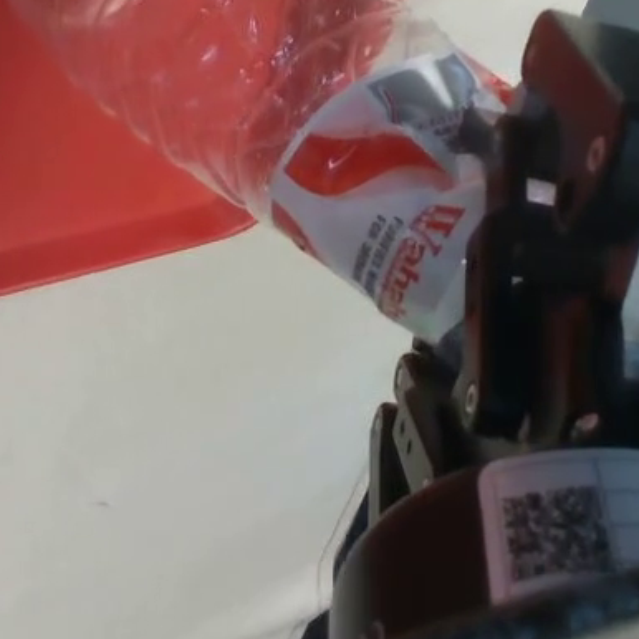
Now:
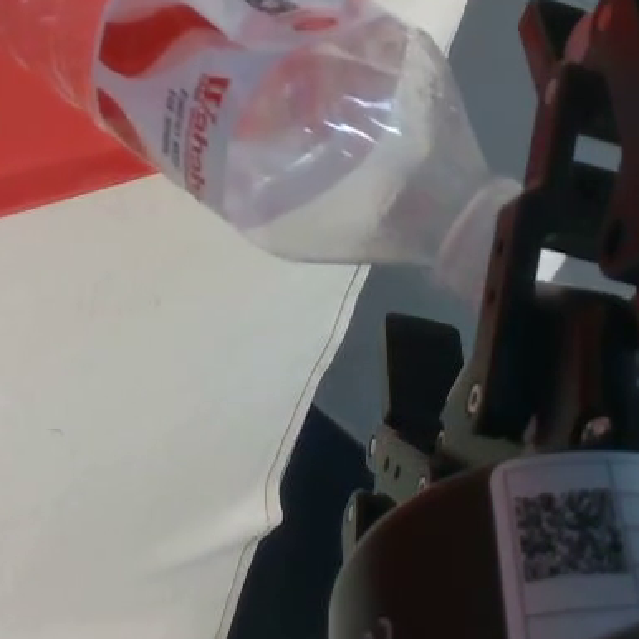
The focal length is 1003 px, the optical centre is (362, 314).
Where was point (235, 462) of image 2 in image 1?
[288, 542]
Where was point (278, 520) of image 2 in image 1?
[329, 603]
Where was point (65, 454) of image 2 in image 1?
[110, 531]
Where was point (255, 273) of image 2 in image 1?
[321, 347]
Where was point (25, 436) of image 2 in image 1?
[69, 511]
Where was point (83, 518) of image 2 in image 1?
[125, 598]
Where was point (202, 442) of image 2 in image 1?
[255, 521]
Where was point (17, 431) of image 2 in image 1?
[60, 506]
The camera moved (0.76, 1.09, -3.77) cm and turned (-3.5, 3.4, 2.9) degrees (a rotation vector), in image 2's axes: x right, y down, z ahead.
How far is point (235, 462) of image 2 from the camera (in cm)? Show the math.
Match in image 1: (288, 542)
Lens distortion: small
Without the rotation = (288, 542) rotated by (3.5, -3.4, -2.9) degrees = (239, 484)
Parallax in y = 484 - 462 = 22 px
Pixels from centre = 484 - 314 = 170 px
Depth = (focal length · move down - pixels from centre · move ahead) / parallax = (1003 · 1.09 - 170 · (-3.77)) / 22 = (1093.27 - (-640.9)) / 22 = 1734.17 / 22 = 78.8 cm
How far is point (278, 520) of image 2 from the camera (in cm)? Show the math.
Match in image 1: (329, 603)
Lens distortion: small
Without the rotation = (329, 603) rotated by (3.5, -3.4, -2.9) degrees = (283, 541)
Parallax in y = 541 - 520 = 21 px
Pixels from centre = 541 - 314 = 227 px
Depth = (focal length · move down - pixels from centre · move ahead) / parallax = (1003 · 1.09 - 227 · (-3.77)) / 21 = (1093.27 - (-855.79)) / 21 = 1949.06 / 21 = 92.8 cm
